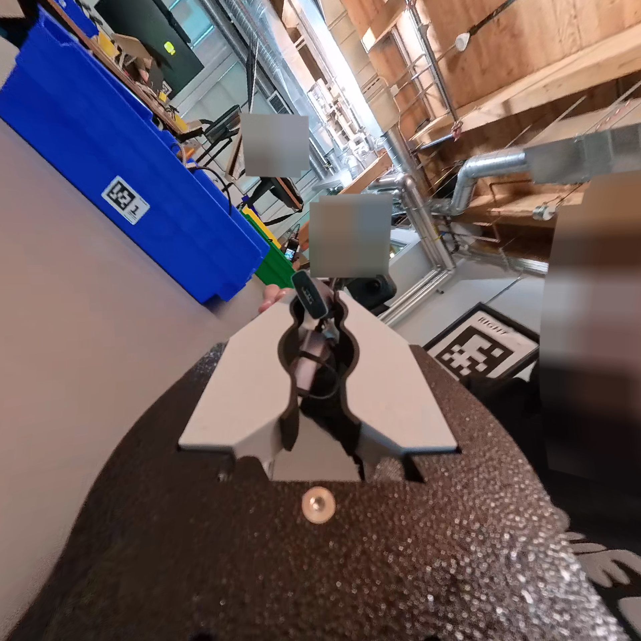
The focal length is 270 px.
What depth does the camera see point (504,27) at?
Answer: 228.8 centimeters
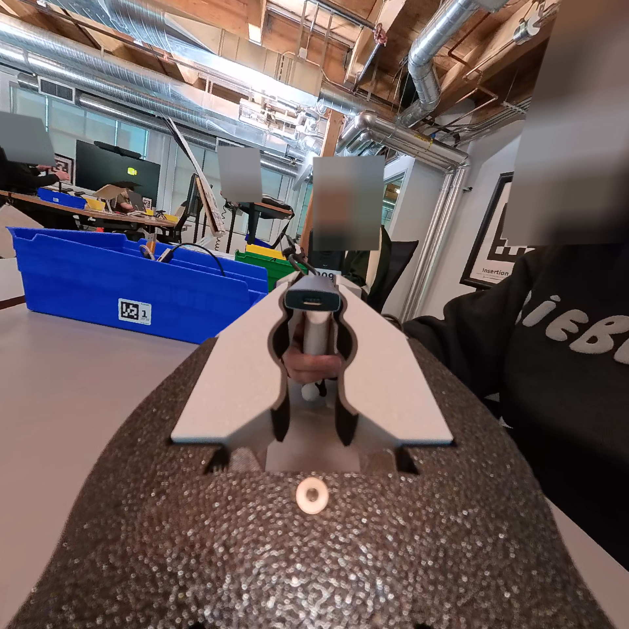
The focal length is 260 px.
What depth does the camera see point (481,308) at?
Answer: 41.2 centimeters
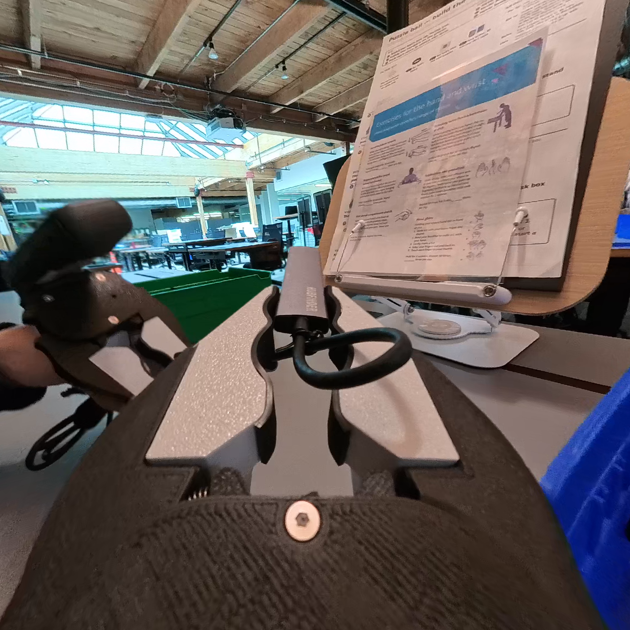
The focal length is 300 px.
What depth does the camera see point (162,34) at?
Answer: 347.4 centimeters
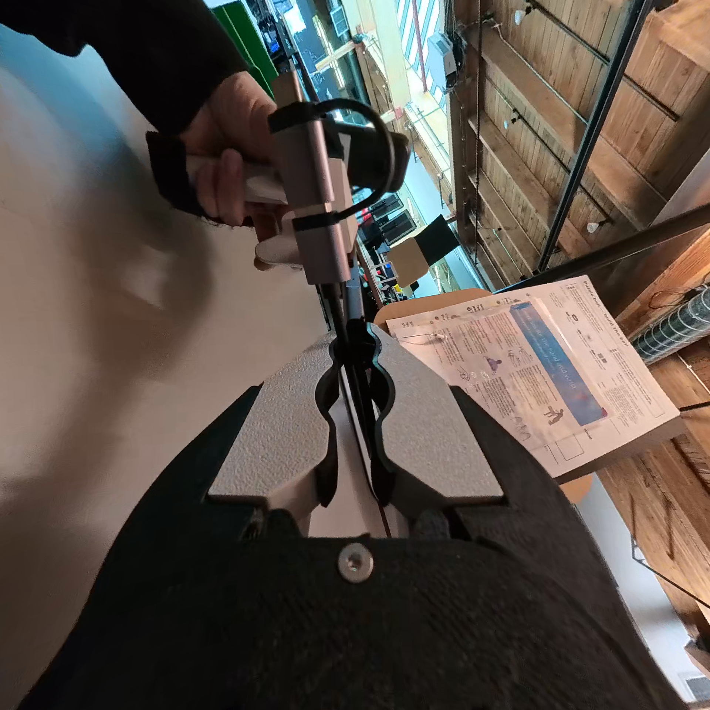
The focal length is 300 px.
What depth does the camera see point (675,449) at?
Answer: 411.7 centimeters
